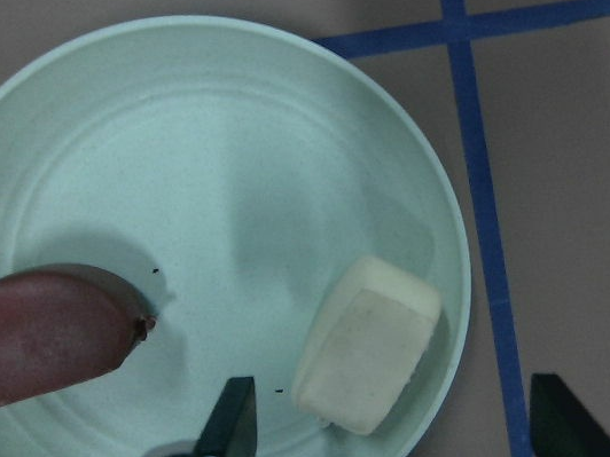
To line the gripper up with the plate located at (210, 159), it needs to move 6.7 cm left.
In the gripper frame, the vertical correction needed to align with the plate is 7.0 cm up.
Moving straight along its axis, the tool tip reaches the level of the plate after 5.6 cm.
